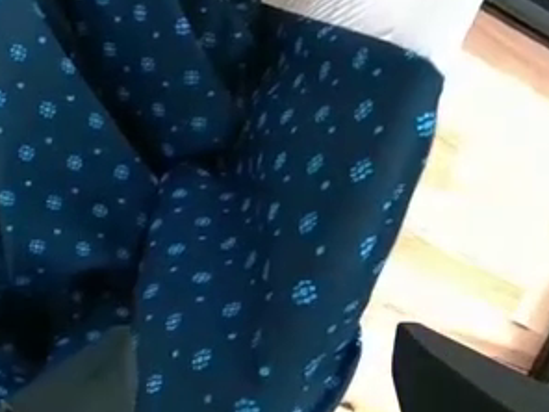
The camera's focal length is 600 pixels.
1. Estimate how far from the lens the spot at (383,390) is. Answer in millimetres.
342 millimetres.
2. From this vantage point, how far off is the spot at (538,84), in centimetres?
34.0 centimetres.
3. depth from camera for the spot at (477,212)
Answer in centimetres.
34.1 centimetres.
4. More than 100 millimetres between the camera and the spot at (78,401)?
No.
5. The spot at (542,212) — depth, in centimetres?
34.7 centimetres.
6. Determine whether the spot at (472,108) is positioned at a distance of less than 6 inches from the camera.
No.
